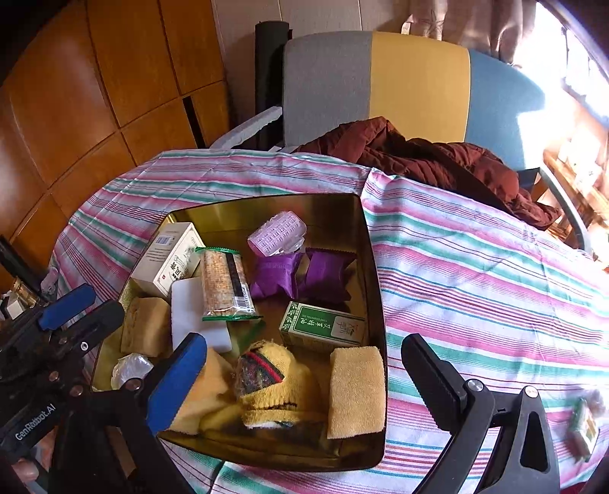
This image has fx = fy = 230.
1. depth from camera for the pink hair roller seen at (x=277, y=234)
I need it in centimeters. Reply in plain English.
Estimated at 26.9 centimetres.
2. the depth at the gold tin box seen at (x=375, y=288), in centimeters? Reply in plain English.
19.8 centimetres, roughly.
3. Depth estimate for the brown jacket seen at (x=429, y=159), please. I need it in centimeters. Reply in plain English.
Looks like 43.1 centimetres.
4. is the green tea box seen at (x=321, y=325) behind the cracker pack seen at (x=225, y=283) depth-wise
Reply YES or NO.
NO
